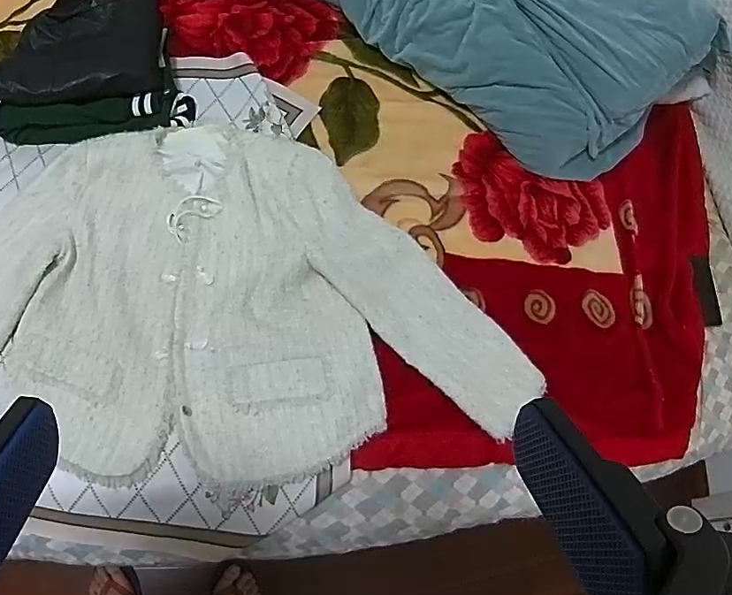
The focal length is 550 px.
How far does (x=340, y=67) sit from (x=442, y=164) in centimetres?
29.1

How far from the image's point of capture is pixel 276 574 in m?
1.099

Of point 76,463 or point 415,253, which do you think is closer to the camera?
point 76,463

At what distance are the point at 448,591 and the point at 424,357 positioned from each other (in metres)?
0.737

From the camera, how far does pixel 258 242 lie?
83.0cm

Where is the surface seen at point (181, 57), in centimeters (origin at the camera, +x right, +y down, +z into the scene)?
(-35.6, -47.2, 94.8)

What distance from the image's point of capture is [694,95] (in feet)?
3.669

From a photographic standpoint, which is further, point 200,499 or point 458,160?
point 458,160

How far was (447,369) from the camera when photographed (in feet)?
2.684

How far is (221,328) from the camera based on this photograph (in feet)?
2.522

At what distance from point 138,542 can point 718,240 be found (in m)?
1.291

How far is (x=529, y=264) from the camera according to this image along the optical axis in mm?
956

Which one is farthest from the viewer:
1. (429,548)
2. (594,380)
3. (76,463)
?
(429,548)

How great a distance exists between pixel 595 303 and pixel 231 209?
67.3 cm

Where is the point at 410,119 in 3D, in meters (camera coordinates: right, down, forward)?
(0.093, -0.346, 1.025)

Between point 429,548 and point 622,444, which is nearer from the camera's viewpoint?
point 622,444

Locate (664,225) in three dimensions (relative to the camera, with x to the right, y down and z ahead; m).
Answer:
(0.651, -0.139, 1.036)

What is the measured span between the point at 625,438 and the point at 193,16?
1.186m

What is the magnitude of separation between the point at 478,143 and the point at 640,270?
421 millimetres

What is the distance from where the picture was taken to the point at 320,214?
2.843 feet

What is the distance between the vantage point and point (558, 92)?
0.955 meters

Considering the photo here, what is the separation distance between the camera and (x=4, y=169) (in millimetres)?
777

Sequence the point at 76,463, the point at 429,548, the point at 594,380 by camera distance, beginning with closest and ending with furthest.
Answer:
the point at 76,463, the point at 594,380, the point at 429,548
